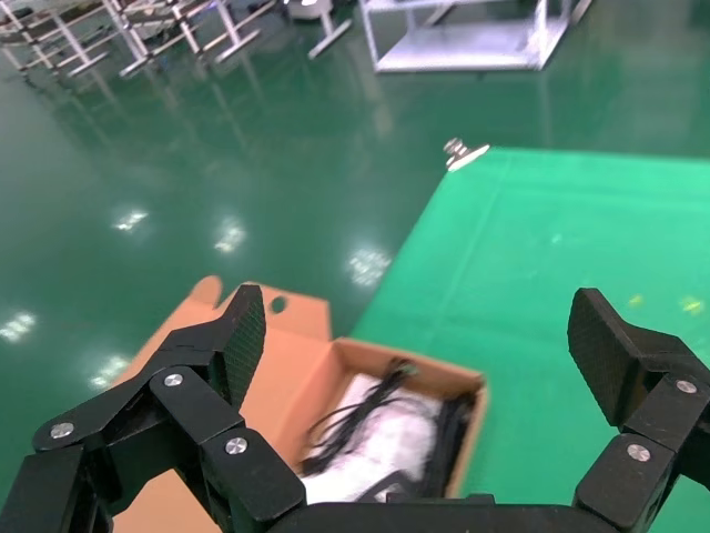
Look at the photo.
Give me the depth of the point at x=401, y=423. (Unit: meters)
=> It's 0.516 m away.
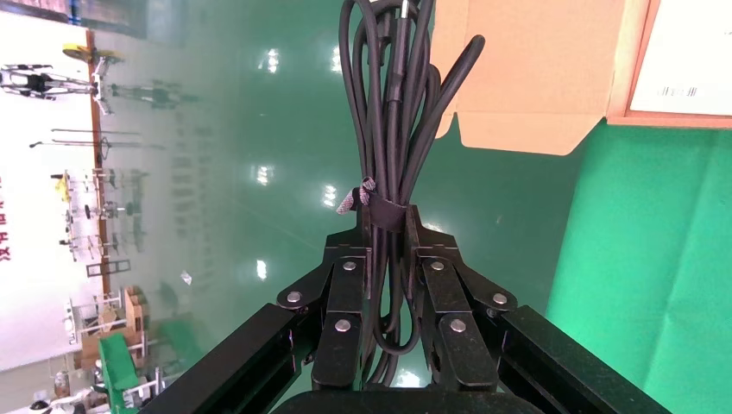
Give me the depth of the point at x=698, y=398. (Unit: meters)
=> It's 0.382 m away.
